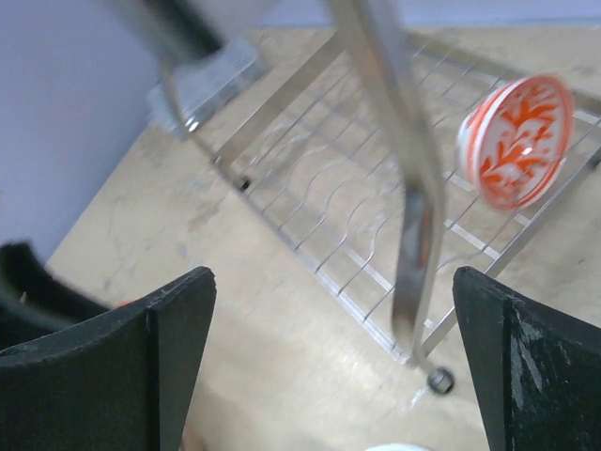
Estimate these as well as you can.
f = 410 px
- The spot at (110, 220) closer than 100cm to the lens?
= Yes.
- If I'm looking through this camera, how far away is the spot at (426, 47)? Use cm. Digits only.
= 56.2
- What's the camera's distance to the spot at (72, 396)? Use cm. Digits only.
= 7.3
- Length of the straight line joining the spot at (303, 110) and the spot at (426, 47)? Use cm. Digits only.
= 19.7
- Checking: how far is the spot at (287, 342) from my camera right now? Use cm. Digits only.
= 44.4
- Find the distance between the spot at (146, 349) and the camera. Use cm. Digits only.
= 9.9
